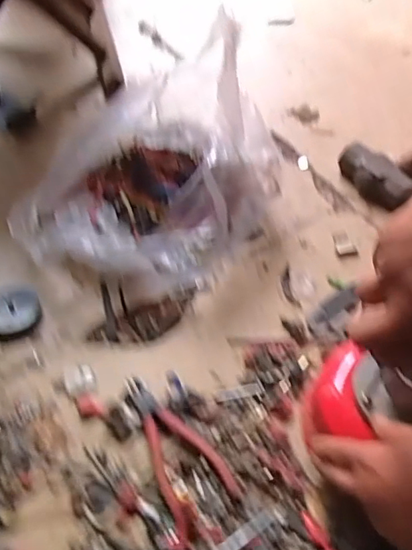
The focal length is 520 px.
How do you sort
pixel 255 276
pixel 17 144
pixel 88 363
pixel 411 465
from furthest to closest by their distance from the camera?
1. pixel 17 144
2. pixel 255 276
3. pixel 88 363
4. pixel 411 465

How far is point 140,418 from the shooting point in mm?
514

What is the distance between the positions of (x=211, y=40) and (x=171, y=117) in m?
0.12

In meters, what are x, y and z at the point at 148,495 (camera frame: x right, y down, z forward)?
(-0.051, 0.196, 0.467)

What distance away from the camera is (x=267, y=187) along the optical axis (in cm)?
68.4

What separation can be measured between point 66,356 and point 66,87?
512 millimetres

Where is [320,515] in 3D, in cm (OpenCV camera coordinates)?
(10.1, 21.3, 46.0)

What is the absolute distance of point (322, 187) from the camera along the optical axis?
0.74 m

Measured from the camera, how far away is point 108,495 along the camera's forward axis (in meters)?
0.47

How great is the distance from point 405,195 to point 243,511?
0.45m

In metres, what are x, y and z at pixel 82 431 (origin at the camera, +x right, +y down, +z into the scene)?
(-0.118, 0.150, 0.505)

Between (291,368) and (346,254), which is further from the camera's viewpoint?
(346,254)

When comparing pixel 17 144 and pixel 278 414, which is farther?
pixel 17 144

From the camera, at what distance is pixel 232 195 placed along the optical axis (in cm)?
66.9

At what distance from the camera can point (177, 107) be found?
68.5cm

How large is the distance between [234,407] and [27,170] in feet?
1.44

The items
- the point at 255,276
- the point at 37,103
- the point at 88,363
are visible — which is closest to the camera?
the point at 88,363

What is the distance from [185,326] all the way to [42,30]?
1.982 feet

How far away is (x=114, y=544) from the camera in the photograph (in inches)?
17.46

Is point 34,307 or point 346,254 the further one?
point 346,254

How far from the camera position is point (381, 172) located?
693mm

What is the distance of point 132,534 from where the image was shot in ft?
1.47

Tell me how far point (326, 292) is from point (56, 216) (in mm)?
325
